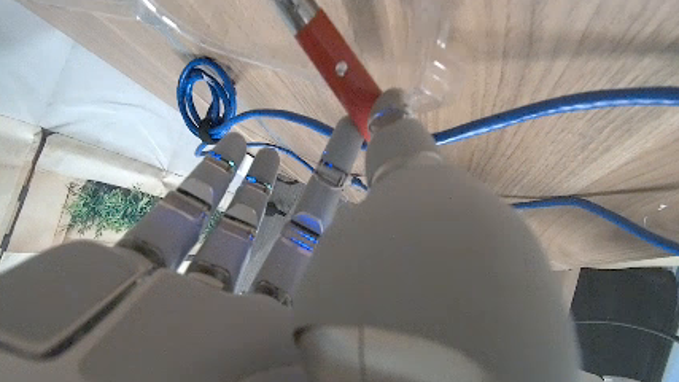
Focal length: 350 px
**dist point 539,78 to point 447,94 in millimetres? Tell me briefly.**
Measured in 3D, the distance from point 539,78 to point 447,94 is 58 millimetres.

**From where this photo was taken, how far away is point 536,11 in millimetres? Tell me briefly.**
Point 536,11 sits 146 millimetres from the camera.

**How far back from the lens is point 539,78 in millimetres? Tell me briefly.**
From the viewpoint of this photo, point 539,78 is 182 millimetres away.

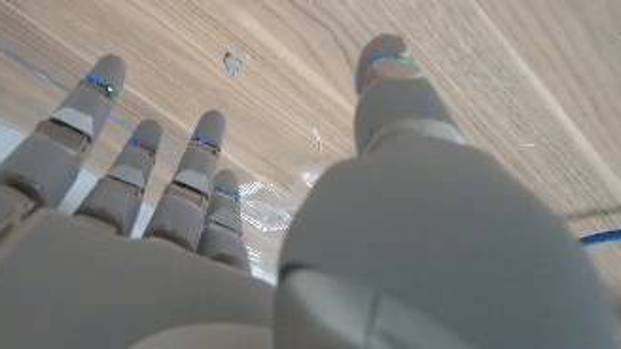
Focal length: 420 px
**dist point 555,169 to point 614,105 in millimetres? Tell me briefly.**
Measured in 3D, the distance from point 555,169 to point 614,105 is 72 millimetres.

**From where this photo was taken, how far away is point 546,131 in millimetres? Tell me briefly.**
Point 546,131 sits 291 millimetres from the camera.

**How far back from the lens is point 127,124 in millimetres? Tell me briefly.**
From the viewpoint of this photo, point 127,124 is 451 millimetres away.

